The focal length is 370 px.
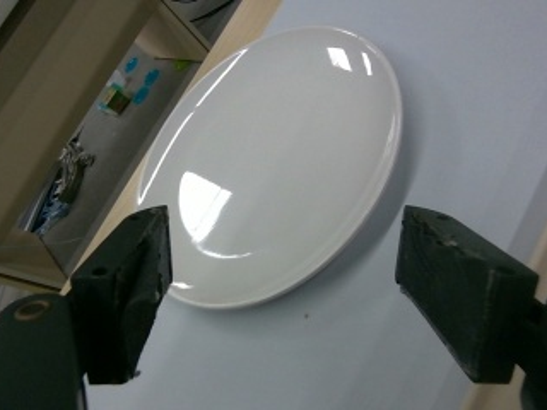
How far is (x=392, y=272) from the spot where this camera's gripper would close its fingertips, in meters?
0.076

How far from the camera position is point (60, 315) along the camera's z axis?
6.4 cm

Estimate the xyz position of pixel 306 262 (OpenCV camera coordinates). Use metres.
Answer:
(0.017, 0.029, 0.189)

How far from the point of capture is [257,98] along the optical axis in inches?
10.60

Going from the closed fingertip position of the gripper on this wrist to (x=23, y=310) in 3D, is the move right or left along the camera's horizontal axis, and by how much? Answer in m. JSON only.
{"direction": "left", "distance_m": 0.051}

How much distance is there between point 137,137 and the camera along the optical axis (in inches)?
62.75

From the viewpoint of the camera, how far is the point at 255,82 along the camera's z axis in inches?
10.85

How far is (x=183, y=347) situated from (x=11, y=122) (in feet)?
3.848

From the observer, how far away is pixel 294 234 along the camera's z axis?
0.202 m

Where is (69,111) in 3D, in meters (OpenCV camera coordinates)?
(-0.663, -0.303, 1.162)

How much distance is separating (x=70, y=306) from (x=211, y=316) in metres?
0.146

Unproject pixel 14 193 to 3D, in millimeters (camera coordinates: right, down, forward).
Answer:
(-822, -35, 1128)

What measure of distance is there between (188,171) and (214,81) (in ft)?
0.244

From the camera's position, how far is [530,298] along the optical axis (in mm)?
64

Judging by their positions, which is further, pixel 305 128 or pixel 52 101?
pixel 52 101

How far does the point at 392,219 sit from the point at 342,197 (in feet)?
0.097

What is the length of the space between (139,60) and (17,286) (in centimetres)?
127.7

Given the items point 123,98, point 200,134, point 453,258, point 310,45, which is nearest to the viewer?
point 453,258

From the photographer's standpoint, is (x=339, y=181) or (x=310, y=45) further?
(x=310, y=45)

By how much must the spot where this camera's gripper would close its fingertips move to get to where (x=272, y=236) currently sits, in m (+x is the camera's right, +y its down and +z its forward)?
(-0.006, 0.011, 0.097)

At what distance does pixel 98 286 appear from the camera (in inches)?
2.69

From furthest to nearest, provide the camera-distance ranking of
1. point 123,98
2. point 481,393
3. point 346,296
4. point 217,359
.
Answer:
point 123,98, point 217,359, point 346,296, point 481,393

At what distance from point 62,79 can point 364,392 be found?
1.278 metres

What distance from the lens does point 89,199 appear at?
158.7cm

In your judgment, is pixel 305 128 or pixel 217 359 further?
pixel 305 128

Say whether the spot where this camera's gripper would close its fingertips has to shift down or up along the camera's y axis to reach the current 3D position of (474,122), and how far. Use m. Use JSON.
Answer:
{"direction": "up", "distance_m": 0.045}

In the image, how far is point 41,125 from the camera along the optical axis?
1.120 meters
